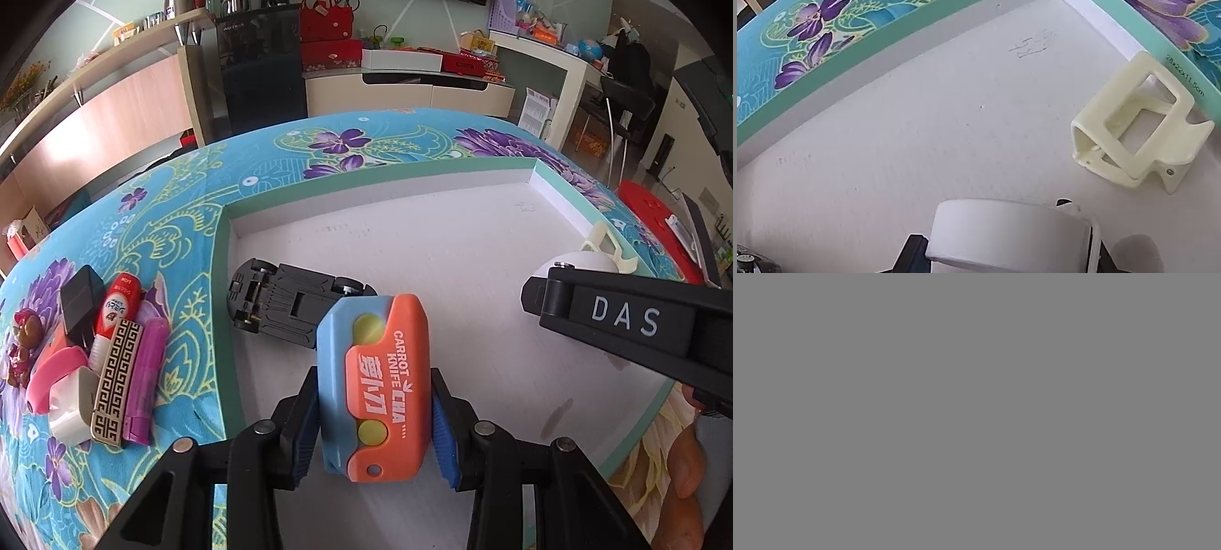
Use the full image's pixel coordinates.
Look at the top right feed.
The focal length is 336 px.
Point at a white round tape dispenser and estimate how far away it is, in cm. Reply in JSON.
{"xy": [1011, 246], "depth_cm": 8.6}
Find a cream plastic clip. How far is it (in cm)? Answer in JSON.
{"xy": [1139, 130], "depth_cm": 15.0}
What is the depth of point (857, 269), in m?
0.144
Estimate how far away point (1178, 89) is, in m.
0.127
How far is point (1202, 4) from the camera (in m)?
0.180
